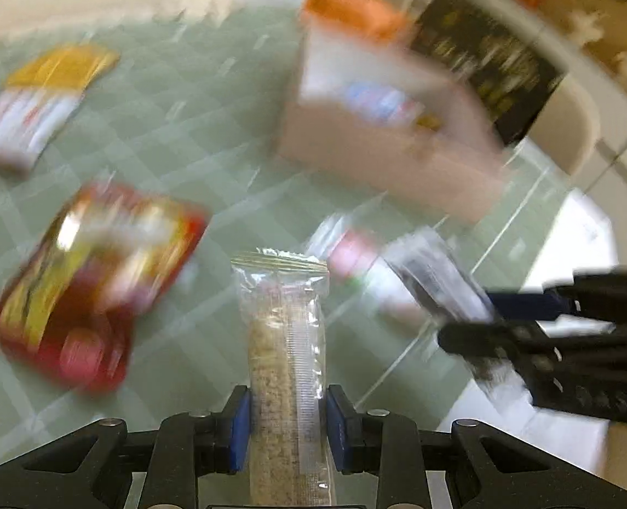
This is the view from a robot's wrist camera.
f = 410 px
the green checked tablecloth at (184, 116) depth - 329 millimetres.
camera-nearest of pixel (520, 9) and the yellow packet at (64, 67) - The yellow packet at (64, 67).
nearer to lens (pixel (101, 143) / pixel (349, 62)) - Pixel (101, 143).
